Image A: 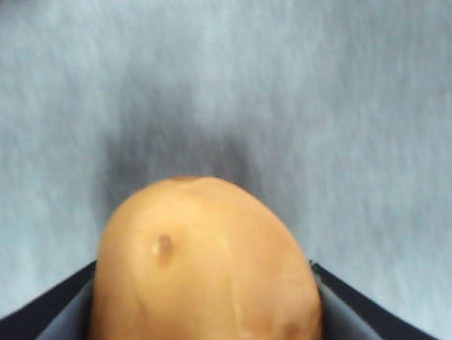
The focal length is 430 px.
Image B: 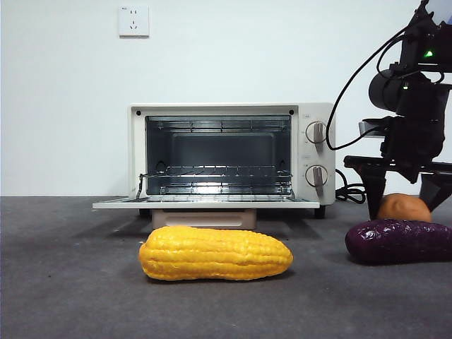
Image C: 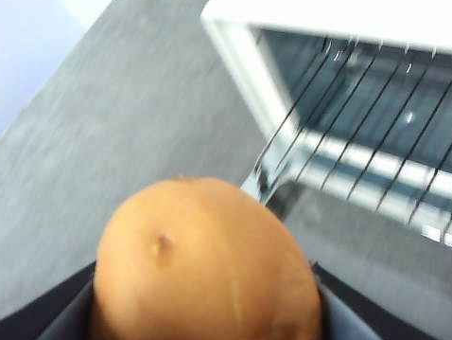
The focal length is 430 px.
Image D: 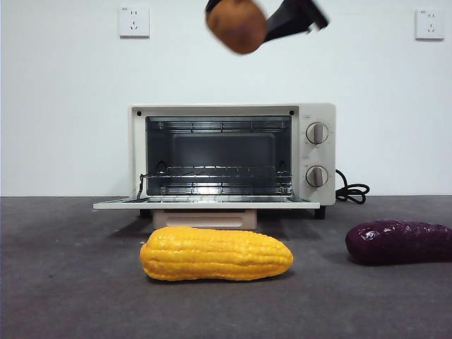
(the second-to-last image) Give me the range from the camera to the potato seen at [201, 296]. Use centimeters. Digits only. 8.6
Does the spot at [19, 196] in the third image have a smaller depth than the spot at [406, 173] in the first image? No.
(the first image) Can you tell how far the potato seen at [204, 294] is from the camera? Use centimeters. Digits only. 8.3
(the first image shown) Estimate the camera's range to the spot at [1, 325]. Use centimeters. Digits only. 8.5
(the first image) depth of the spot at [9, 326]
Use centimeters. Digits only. 8.5
